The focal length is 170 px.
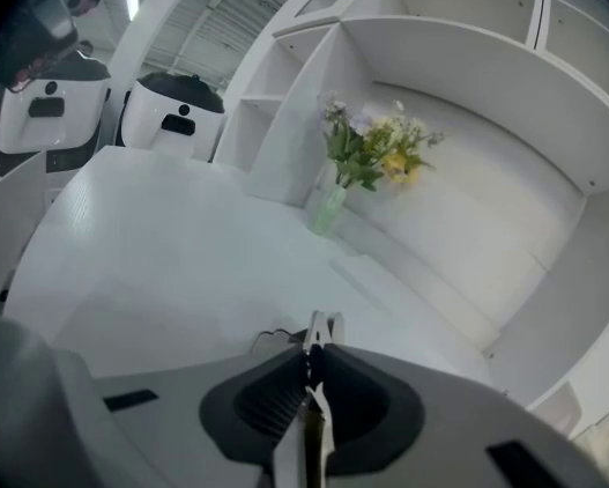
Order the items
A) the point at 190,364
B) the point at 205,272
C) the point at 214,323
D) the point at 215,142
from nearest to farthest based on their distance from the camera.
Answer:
1. the point at 190,364
2. the point at 214,323
3. the point at 205,272
4. the point at 215,142

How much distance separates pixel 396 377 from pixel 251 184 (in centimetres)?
46.2

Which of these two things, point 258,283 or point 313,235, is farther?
point 313,235

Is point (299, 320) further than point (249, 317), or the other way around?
point (299, 320)

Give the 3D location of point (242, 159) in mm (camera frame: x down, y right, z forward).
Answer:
(-326, -240, 624)

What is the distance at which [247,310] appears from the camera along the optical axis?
15.7 centimetres

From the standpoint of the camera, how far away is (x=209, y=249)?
0.675ft

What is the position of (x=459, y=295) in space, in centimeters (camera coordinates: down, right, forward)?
(11.9, 37.2, 31.7)

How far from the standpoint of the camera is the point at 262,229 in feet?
1.038

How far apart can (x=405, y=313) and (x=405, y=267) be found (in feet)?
0.564

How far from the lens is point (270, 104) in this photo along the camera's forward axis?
425mm

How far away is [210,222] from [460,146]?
0.573 metres

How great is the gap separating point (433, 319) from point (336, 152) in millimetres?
431

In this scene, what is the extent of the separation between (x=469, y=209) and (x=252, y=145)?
2.368 feet

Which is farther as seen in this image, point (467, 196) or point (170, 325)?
point (467, 196)

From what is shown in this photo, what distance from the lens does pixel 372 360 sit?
7.3cm

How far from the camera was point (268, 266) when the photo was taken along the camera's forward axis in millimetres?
231

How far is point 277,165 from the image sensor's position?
17.44 inches

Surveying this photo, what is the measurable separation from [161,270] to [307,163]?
46.9cm

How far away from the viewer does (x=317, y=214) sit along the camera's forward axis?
0.411 m

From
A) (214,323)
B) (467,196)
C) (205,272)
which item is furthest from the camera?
(467,196)

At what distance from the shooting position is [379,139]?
28.6 cm

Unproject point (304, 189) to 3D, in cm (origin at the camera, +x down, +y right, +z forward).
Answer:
(-18.0, -0.1, 55.9)
